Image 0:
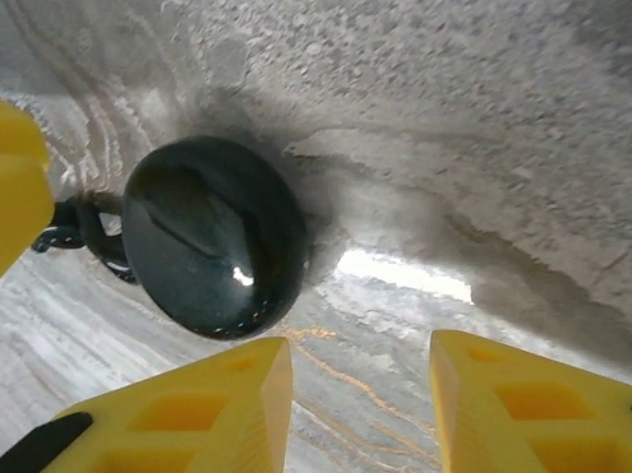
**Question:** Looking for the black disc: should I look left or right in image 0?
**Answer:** left

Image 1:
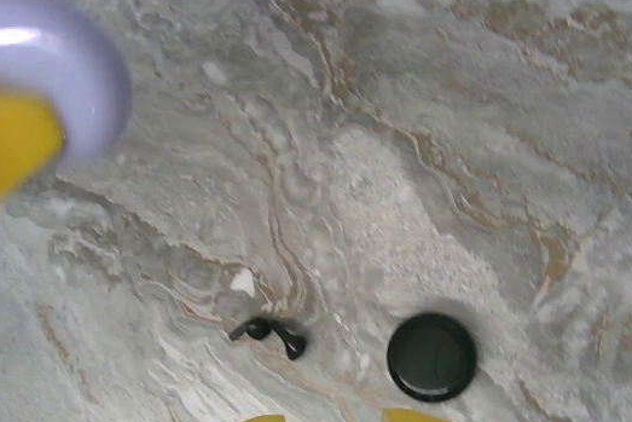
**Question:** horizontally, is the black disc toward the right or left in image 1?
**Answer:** right

